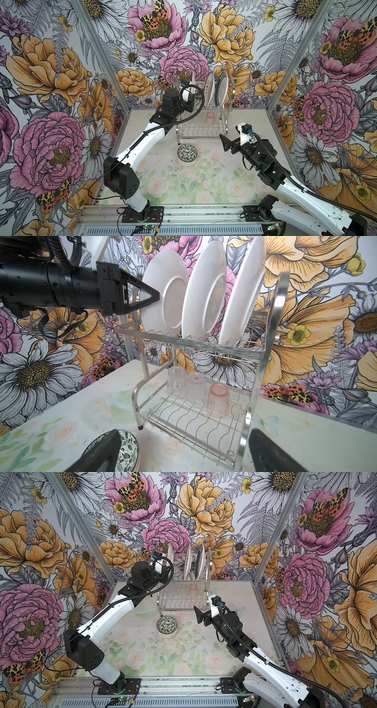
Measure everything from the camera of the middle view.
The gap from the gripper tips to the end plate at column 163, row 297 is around 25.6 centimetres.
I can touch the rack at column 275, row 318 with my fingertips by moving 13.5 centimetres right, 5.4 centimetres up and 13.5 centimetres forward.
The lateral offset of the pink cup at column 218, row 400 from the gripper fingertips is 10.2 centimetres right.
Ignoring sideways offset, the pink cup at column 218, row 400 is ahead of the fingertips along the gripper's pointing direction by 23.6 centimetres.
